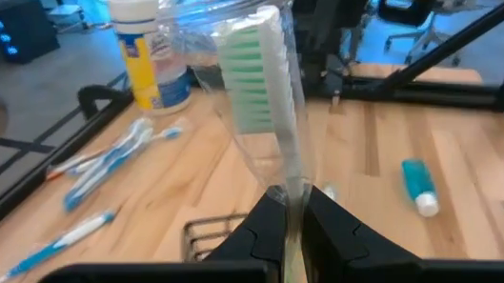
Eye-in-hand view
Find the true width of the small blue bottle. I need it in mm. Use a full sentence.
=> The true width of the small blue bottle is 32 mm.
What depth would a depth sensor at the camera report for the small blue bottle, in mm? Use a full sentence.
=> Relative to the camera, the small blue bottle sits at a depth of 417 mm.
